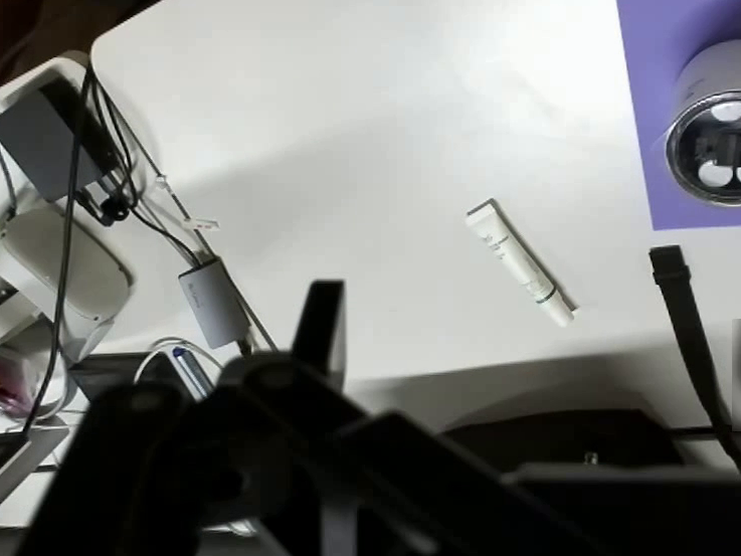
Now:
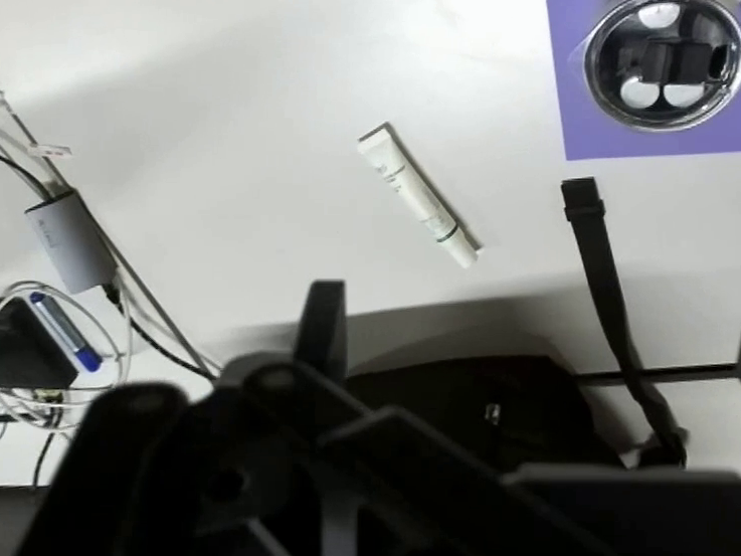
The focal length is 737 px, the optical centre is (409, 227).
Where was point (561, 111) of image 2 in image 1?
[647, 187]
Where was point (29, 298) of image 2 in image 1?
[172, 352]
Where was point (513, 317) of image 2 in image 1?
[608, 373]
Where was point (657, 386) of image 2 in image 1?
out of view
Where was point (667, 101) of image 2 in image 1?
[739, 180]
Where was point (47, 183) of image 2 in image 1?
[196, 252]
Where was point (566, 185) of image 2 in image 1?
[654, 252]
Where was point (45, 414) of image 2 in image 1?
hidden
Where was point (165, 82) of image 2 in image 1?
[301, 167]
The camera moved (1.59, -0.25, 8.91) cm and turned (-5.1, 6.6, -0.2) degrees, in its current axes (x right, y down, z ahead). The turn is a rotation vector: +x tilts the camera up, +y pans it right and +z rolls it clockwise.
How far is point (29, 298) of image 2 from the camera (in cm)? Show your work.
In image 1: (172, 352)
Lens distortion: small
Without the rotation = (172, 352) rotated by (5.1, -6.6, 0.2) degrees = (77, 288)
Parallax in x = 77 - 29 = 48 px
Pixels from centre = 77 - 409 = -332 px
Depth = (focal length * move right - pixels from centre * move ahead) / parallax = (737 * 1.59 - (-332) * 8.91) / 48 = (1171.83 - (-2958.12)) / 48 = 4129.95 / 48 = 86.0 cm
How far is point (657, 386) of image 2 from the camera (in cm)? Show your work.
In image 1: out of view, so can't triangulate
Estimated depth ~ 68.8 cm
